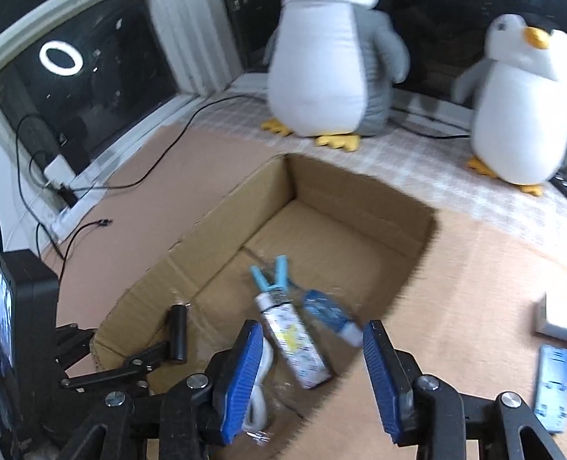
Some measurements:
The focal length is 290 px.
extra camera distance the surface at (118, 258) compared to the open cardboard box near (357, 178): 99 mm
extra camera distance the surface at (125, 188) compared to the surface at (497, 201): 175 mm
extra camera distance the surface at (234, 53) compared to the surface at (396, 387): 478 mm
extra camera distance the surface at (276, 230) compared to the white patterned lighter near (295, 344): 91 mm
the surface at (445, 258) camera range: 232 mm
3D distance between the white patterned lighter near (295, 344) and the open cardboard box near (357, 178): 143 mm
